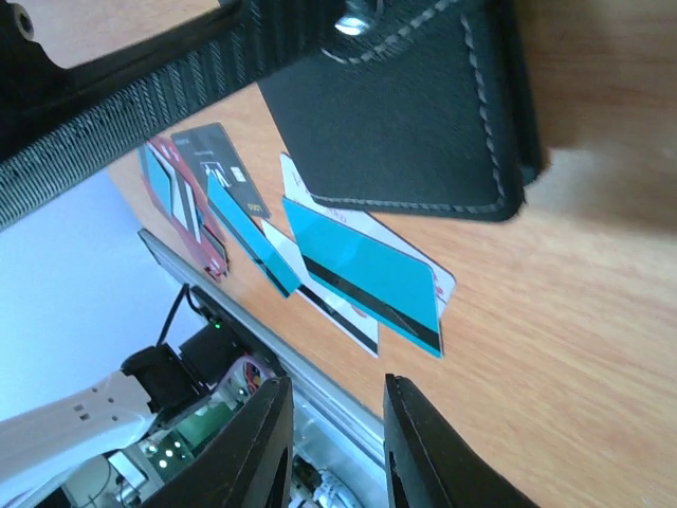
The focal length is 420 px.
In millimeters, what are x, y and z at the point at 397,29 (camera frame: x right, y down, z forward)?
(10, -38, 70)

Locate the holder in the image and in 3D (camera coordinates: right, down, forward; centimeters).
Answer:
(413, 127), at (1.6, -2.5, 8.4)

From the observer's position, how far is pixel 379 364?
0.232m

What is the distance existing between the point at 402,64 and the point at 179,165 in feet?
0.811

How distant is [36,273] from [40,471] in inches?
15.39

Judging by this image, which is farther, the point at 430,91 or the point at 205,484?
the point at 430,91

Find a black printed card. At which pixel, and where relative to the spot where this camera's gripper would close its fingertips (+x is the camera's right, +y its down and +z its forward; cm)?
(223, 163), offset (-6.0, -8.1, 12.7)

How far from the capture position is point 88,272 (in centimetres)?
68.1

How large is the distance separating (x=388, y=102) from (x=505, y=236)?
0.157 feet

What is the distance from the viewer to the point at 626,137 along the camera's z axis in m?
0.072

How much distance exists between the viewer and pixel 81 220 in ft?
2.125

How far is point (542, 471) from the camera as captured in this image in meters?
0.166

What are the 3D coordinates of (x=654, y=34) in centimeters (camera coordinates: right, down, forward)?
(4.7, -3.2, 6.1)

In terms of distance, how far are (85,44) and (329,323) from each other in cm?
25.5

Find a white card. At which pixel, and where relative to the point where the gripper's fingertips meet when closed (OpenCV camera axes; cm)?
(339, 319), offset (0.1, 0.5, 14.2)

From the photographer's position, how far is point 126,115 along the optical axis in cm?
6.7

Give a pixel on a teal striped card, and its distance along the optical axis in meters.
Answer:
(360, 266), 0.176 meters

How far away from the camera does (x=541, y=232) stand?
0.097 meters

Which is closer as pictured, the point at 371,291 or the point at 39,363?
the point at 371,291

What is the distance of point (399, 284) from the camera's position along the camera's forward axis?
160 mm
